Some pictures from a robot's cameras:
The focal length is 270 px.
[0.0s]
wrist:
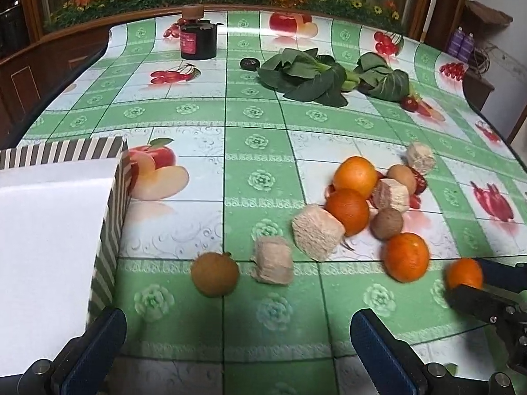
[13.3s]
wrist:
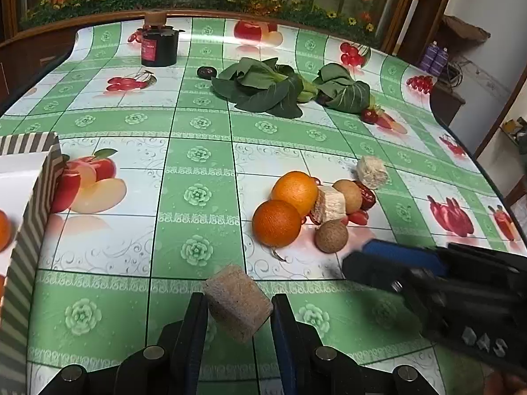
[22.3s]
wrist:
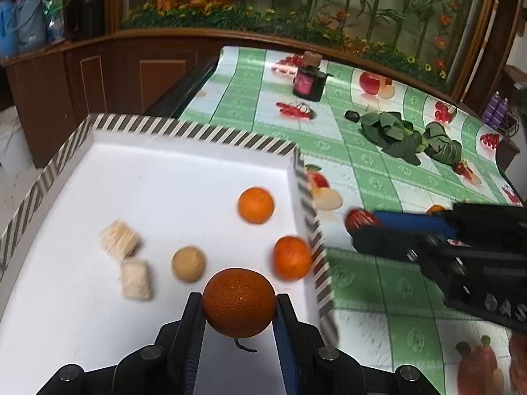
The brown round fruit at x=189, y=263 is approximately 0.024 m in width.
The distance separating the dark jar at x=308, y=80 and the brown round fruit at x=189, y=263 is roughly 0.418 m.
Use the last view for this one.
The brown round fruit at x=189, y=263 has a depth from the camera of 0.176 m.
